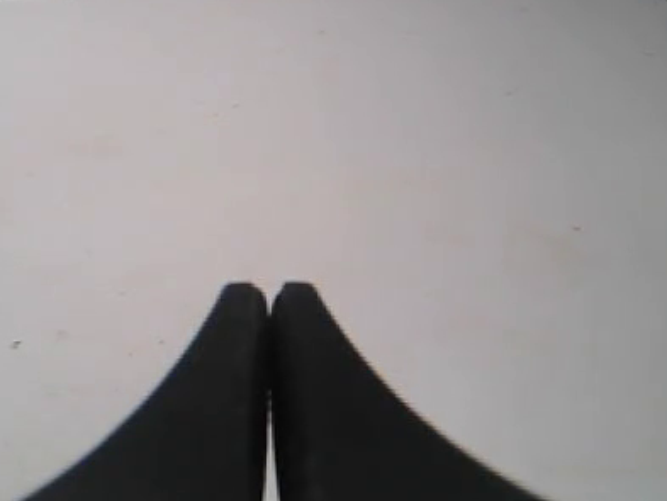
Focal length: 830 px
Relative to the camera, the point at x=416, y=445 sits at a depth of 77 mm.
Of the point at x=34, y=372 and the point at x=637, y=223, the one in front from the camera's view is the point at x=34, y=372.
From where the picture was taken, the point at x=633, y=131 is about 463 mm away.
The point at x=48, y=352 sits 358 mm from the camera.
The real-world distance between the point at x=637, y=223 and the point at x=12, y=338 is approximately 289 mm.
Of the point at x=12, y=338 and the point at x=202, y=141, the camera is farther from the point at x=202, y=141.
